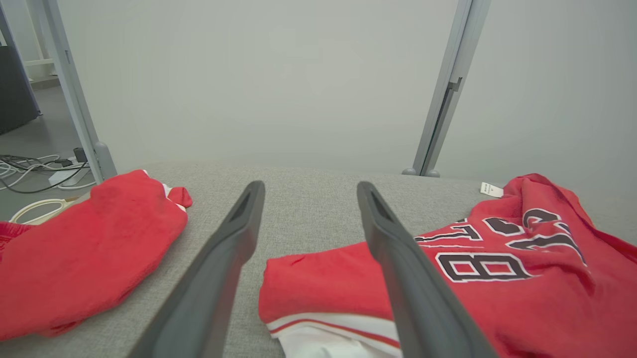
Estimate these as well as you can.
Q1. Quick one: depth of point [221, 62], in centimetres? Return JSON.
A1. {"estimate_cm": 60.2}

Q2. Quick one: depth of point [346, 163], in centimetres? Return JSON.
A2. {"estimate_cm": 71.8}

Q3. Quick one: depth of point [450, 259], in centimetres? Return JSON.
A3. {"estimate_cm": 20.1}

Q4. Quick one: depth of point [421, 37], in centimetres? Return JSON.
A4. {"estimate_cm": 55.4}

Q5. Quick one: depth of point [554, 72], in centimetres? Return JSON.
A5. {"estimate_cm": 56.8}

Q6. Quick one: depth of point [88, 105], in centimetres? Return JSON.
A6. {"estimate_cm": 67.1}

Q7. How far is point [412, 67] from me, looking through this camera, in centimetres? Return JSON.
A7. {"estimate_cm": 58.7}

